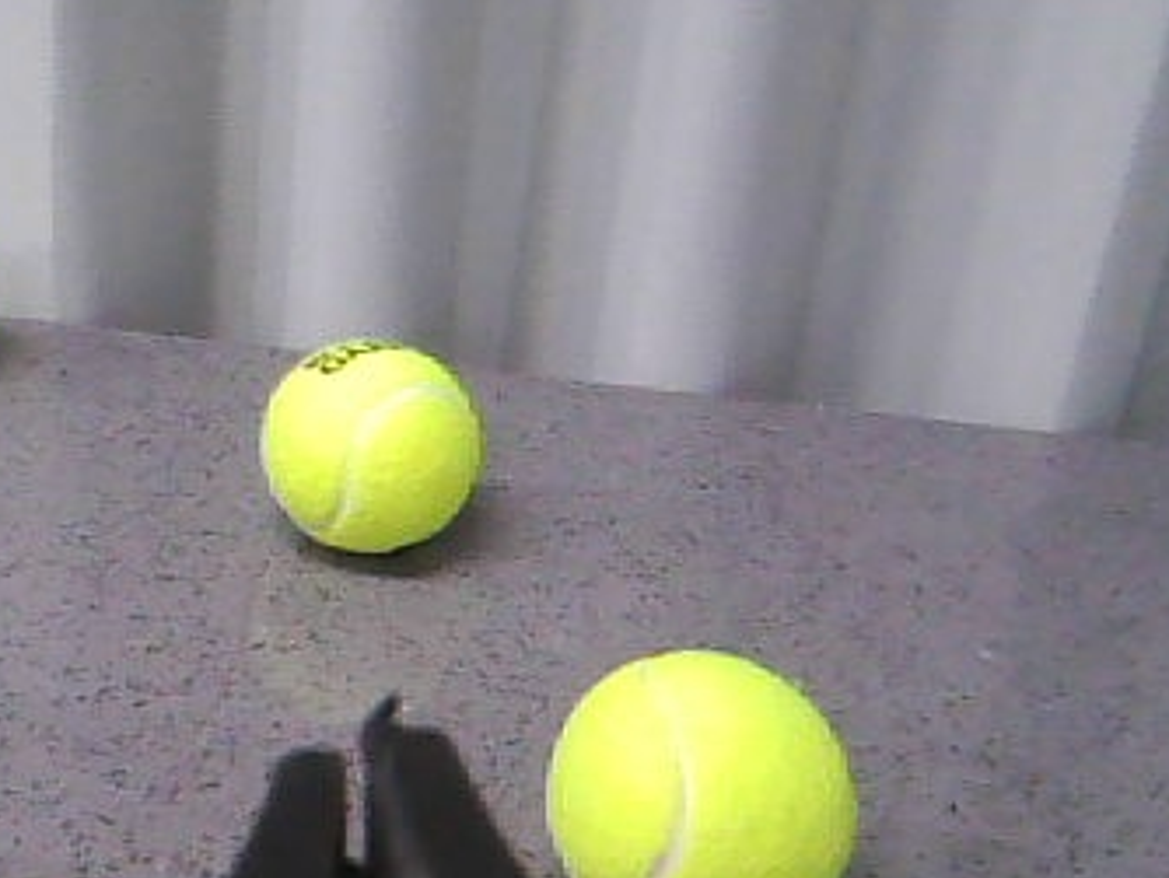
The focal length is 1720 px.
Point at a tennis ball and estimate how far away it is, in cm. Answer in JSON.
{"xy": [701, 778], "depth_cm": 35.6}
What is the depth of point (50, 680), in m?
0.46
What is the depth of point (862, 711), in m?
0.47
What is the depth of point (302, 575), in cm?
52.0
